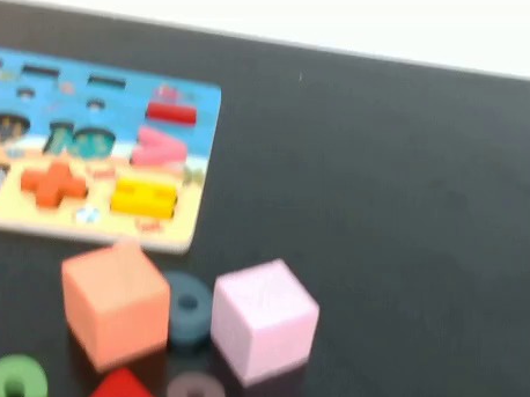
The pale pink cube — how wide is it in reality?
5.1 centimetres.

Estimate how far from the lens the pale pink cube is.
30.1 centimetres.

